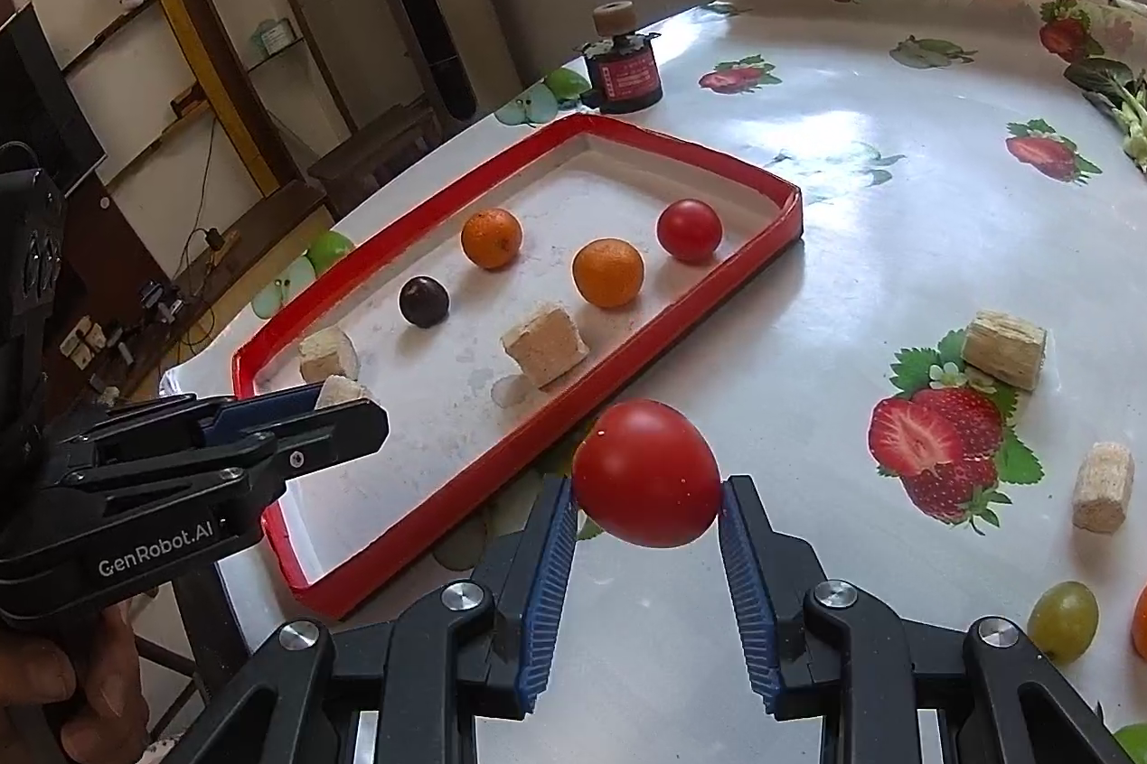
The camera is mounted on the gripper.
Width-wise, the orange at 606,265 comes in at 3 centimeters.
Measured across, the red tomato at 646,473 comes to 3 centimeters.
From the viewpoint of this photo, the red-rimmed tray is 25 centimeters away.
